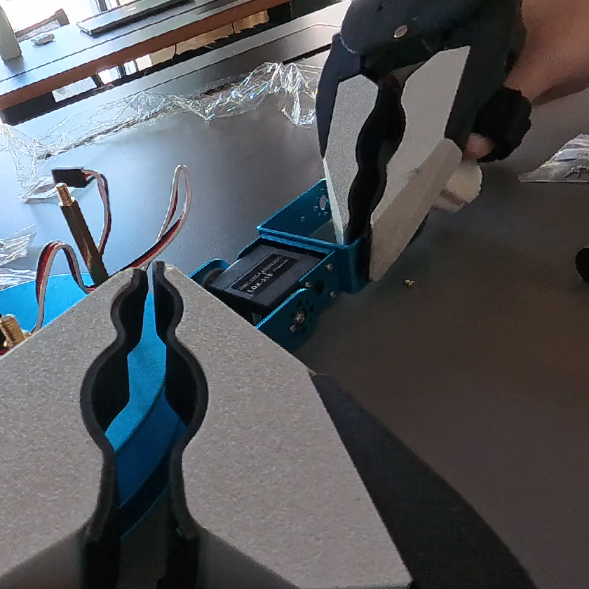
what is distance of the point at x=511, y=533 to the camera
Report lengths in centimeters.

Around 17.8 cm.

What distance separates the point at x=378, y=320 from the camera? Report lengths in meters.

That's 0.262 m.

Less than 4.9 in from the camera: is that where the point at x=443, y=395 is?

No.

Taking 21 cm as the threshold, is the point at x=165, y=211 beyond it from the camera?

Yes.

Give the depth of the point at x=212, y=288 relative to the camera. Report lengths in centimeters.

The depth is 25.9 cm.

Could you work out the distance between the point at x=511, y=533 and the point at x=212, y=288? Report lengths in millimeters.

Around 145 mm.

